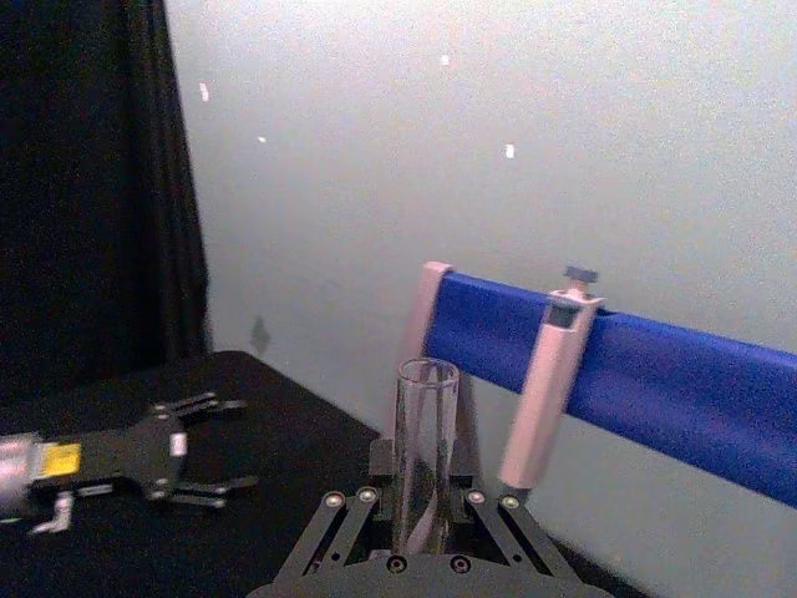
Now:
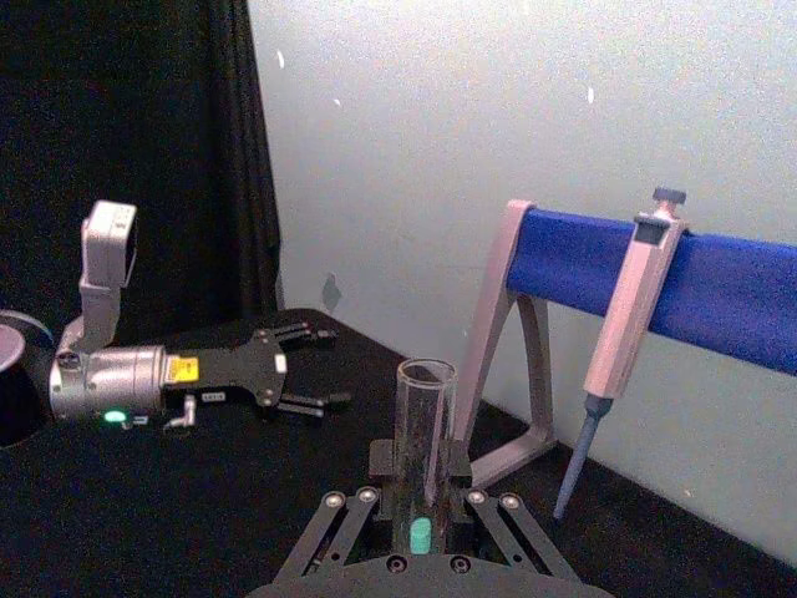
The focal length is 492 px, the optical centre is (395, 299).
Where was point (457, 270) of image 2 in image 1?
[385, 320]
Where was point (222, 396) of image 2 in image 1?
[108, 488]
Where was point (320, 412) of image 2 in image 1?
[220, 502]
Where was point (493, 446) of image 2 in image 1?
hidden
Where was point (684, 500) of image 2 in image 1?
[611, 567]
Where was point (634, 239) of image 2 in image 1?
[547, 322]
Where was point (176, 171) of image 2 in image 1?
[89, 204]
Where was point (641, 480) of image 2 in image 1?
[570, 545]
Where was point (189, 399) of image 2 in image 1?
[64, 497]
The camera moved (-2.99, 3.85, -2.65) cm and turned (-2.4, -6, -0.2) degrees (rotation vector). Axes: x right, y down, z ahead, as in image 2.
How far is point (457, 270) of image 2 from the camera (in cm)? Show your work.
Same point in image 1: (385, 320)
Lens distortion: small
Corrected for the turn = (385, 320) rotated by (2.4, 6, 0.2) degrees = (437, 299)
Disparity in y = 299 - 270 = 29 px
Pixels from centre = 299 - 299 = 0 px
Depth = (focal length · move down - pixels from centre · move ahead) / disparity = (492 · 3.85 - 0 · (-2.65)) / 29 = (1894.2 - 0) / 29 = 1894.2 / 29 = 65.3 cm
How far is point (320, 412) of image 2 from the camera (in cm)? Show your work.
Same point in image 1: (220, 502)
Lens distortion: small
Corrected for the turn = (220, 502) rotated by (2.4, 6, 0.2) degrees = (278, 472)
Disparity in y = 472 - 412 = 60 px
Pixels from centre = 472 - 299 = 173 px
Depth = (focal length · move down - pixels from centre · move ahead) / disparity = (492 · 3.85 - 173 · (-2.65)) / 60 = (1894.2 - (-458.45)) / 60 = 2352.65 / 60 = 39.2 cm
